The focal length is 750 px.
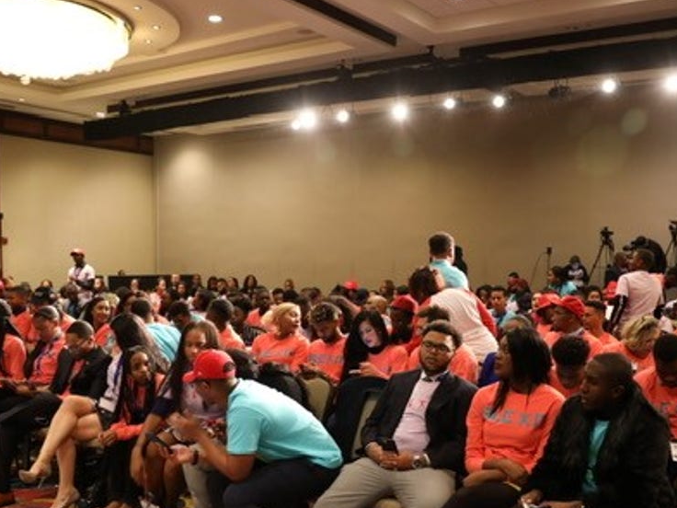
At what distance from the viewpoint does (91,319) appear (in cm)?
673

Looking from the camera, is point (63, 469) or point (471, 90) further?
point (471, 90)

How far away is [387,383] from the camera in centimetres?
359

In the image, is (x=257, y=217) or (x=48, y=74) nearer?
(x=48, y=74)

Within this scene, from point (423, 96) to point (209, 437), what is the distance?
27.5 feet

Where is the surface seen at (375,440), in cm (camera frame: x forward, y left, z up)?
(339, -17, -84)

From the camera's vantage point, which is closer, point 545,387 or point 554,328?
point 545,387

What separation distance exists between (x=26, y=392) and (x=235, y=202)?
11.8 meters

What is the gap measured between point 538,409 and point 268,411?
1157 millimetres

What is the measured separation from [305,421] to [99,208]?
14.2 metres

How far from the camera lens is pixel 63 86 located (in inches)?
546

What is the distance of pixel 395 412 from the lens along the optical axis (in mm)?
3440

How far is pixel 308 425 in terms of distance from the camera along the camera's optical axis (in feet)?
11.2

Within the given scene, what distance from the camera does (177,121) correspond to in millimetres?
12712

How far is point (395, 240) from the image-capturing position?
14341 mm

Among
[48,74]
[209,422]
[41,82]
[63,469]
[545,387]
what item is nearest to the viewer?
[545,387]

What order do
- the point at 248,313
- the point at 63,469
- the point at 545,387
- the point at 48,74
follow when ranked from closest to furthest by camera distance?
the point at 545,387, the point at 63,469, the point at 248,313, the point at 48,74

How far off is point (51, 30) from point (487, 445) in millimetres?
7657

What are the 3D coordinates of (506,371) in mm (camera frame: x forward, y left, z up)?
(3093, -704, -493)

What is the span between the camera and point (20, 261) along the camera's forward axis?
15393 millimetres

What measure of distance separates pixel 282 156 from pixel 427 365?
502 inches

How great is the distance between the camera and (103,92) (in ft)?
44.0

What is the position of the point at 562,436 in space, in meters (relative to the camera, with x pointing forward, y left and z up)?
(2.78, -0.85, -0.70)
